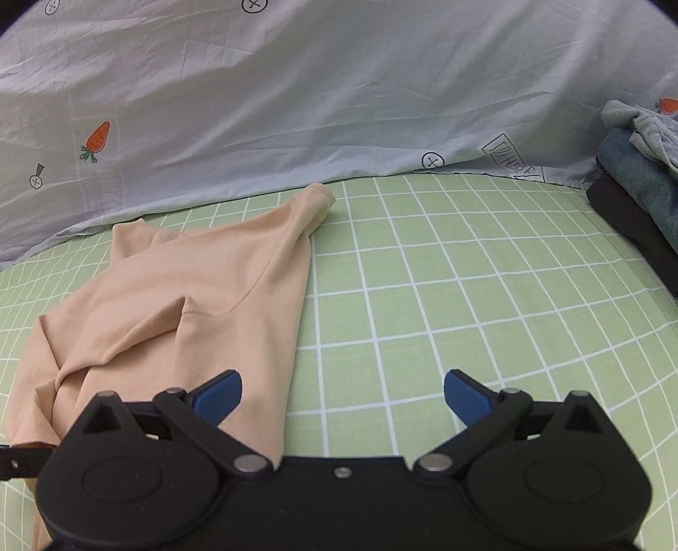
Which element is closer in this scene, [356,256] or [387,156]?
[356,256]

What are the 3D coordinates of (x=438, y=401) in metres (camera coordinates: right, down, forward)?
(0.056, 0.065, 0.179)

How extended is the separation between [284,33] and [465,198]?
11.03 inches

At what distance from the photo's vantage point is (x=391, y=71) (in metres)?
0.298

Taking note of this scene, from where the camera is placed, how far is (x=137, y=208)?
341mm

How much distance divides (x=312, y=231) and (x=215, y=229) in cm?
9.9

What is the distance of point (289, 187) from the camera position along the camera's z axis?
1.189ft

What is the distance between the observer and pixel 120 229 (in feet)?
0.907

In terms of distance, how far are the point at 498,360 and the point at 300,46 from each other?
1.195 feet

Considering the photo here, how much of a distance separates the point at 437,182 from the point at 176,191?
34.2 cm

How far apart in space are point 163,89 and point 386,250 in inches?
12.80

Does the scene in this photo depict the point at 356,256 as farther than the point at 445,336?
Yes

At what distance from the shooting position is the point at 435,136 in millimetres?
351

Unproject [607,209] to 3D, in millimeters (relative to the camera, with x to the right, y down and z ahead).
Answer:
(333, -109, 291)

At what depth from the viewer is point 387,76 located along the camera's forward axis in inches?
11.94

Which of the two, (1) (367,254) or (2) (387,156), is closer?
(1) (367,254)

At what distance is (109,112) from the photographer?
0.873ft

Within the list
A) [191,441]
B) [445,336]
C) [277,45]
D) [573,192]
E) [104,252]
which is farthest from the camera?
[573,192]

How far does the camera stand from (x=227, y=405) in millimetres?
111

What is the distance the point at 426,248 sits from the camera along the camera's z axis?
275mm

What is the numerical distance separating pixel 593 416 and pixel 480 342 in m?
0.145

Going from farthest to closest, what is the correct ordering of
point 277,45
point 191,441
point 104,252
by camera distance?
point 104,252
point 277,45
point 191,441

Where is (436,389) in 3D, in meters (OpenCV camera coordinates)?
(0.056, 0.059, 0.185)
